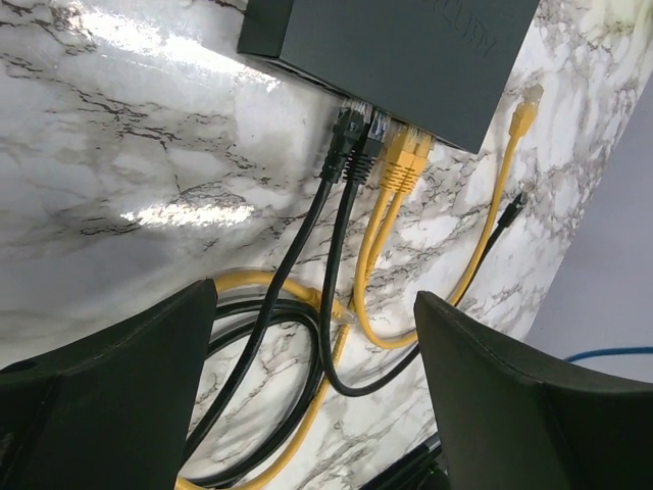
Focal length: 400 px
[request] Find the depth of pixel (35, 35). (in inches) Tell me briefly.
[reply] The distance between the lens and pixel (35, 35) is 4.1 in.
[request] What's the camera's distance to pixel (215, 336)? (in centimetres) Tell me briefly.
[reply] The range from the camera to pixel (215, 336) is 18.9 cm.
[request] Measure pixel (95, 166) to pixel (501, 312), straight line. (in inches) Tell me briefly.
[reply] The segment joining pixel (95, 166) and pixel (501, 312) has a length of 19.4 in.
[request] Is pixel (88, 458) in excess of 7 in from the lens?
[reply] no
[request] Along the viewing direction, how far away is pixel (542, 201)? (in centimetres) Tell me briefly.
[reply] Pixel (542, 201) sits 44.1 cm from the camera.
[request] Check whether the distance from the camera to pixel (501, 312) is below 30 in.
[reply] yes
